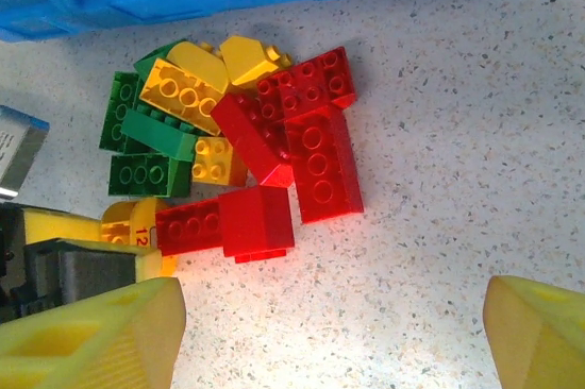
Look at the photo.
Along the gripper's pointing direction, the red lego at (x=255, y=218) lies ahead of the fingertips by 12.9 centimeters.
Along the gripper's pointing direction, the small yellow brick at (x=217, y=165) lies ahead of the fingertips by 17.2 centimeters.
Relative to my fingers, the small yellow brick at (x=217, y=165) is on my left.
Measured sideways from the fingers, the position of the red lego at (x=255, y=218) is 4.3 centimeters to the left.
